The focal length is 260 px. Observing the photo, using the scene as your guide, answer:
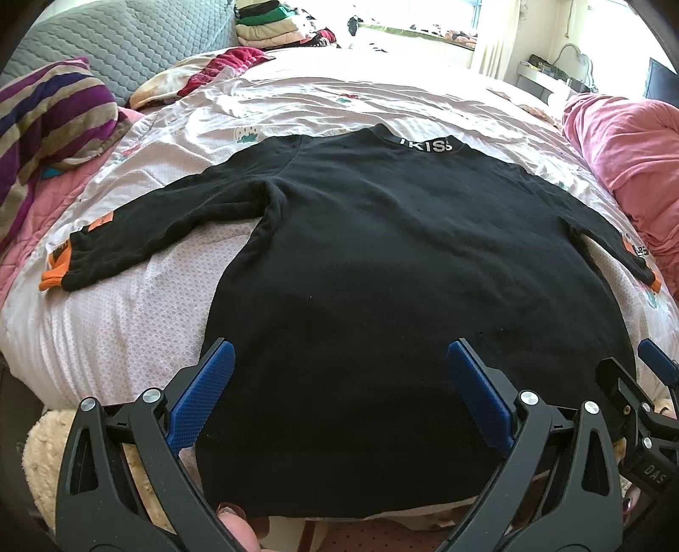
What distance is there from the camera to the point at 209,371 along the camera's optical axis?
3.52 inches

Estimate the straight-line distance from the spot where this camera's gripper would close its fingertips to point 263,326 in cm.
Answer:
5.5

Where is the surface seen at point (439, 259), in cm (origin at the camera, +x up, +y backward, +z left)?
(1.0, -20.7, -8.3)

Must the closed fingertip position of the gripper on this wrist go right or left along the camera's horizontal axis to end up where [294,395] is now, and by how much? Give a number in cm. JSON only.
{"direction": "left", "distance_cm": 2.5}

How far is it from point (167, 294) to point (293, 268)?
107 mm

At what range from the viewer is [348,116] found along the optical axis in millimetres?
410

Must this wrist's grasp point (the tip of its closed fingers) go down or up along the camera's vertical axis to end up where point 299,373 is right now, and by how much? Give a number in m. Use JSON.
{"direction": "down", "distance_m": 0.025}

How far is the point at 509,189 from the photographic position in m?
0.304

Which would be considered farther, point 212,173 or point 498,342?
point 212,173

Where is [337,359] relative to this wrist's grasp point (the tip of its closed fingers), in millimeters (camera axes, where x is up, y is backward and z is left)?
(-18, -20, 1)

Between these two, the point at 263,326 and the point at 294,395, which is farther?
the point at 263,326

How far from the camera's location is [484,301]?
7.22 inches

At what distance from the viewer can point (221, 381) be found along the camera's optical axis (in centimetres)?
10.0

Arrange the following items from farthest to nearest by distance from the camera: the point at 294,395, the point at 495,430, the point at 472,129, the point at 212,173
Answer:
1. the point at 472,129
2. the point at 212,173
3. the point at 294,395
4. the point at 495,430

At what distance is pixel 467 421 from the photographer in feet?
0.431

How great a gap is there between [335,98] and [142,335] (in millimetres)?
561

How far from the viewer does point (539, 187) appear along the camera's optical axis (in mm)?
311

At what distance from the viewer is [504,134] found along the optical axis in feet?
1.487

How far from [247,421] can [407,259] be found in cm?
16.4

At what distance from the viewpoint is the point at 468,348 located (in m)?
0.097

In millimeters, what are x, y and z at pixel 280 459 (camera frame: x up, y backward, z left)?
(-107, -118, 33)

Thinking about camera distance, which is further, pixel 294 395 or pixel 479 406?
pixel 294 395

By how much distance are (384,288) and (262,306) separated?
0.085m

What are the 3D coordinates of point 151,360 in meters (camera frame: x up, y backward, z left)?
(-0.065, -0.145, 0.135)

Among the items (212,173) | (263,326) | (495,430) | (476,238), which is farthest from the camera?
(212,173)

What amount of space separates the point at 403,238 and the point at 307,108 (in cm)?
37.9

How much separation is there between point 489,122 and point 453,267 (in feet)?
1.787
